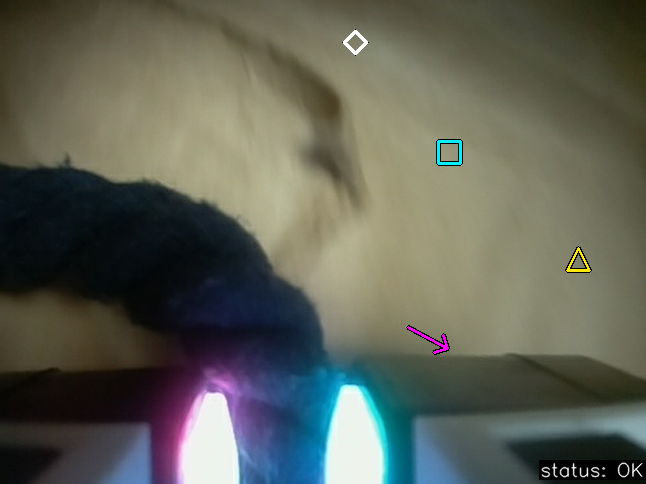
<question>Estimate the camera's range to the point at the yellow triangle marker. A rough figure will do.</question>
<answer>122 mm</answer>
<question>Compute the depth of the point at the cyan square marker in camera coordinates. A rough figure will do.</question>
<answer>112 mm</answer>
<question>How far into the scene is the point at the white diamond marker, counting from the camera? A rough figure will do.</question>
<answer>106 mm</answer>
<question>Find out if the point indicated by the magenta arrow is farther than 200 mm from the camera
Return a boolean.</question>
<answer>False</answer>
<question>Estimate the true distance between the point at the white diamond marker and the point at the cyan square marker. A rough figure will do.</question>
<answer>36 mm</answer>
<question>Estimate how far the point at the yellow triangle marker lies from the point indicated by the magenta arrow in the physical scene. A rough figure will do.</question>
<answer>46 mm</answer>
